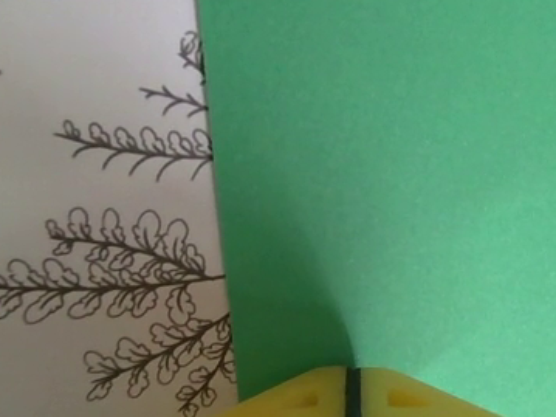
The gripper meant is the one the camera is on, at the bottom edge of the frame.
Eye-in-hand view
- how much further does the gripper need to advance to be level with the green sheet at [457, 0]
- 20 mm.
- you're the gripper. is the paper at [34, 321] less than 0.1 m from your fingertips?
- Yes.
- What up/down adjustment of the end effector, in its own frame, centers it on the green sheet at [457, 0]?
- 57 mm up.
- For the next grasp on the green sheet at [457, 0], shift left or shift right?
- Right.
